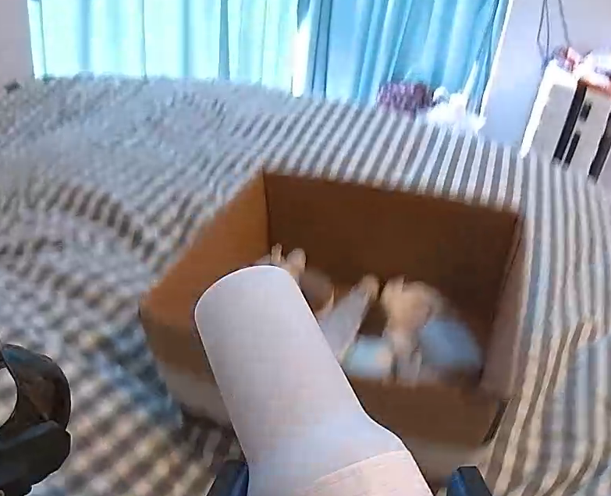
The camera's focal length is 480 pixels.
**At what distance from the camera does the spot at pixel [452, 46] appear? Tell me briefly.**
The depth is 2156 mm.

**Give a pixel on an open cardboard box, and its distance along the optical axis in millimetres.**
[430, 403], 226 mm

